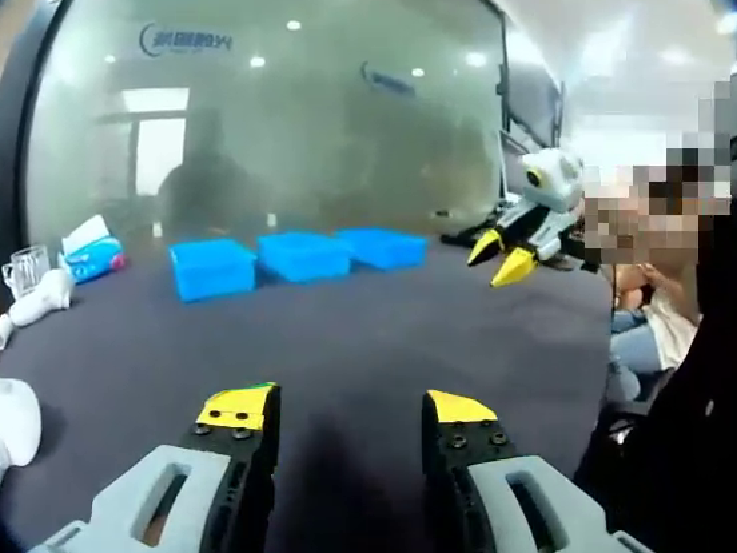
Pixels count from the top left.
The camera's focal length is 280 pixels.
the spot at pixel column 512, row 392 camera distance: 196 millimetres.
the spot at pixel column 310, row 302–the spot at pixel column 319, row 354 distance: 127 millimetres.
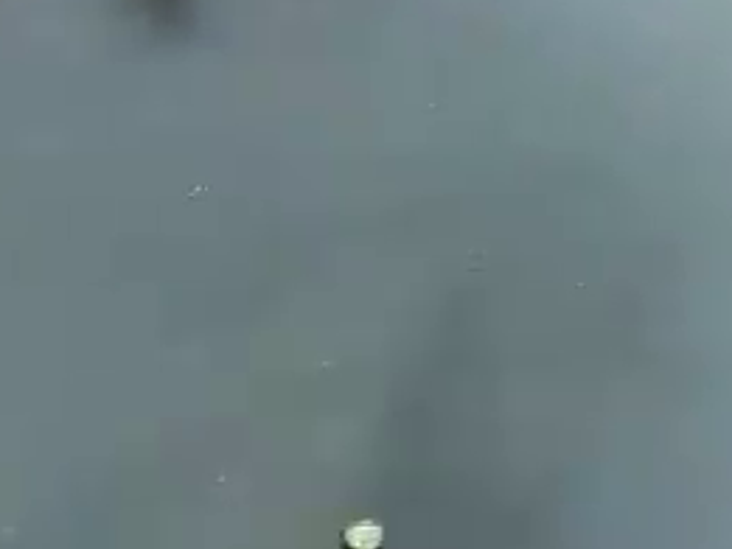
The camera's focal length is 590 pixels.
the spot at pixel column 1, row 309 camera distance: 134 millimetres.
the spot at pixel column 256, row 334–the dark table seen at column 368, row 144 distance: 56 millimetres.
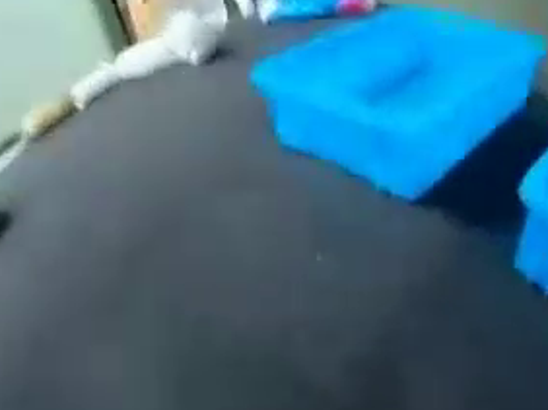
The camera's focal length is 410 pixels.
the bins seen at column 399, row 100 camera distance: 283 millimetres.
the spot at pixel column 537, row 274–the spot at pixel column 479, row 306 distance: 32 millimetres.
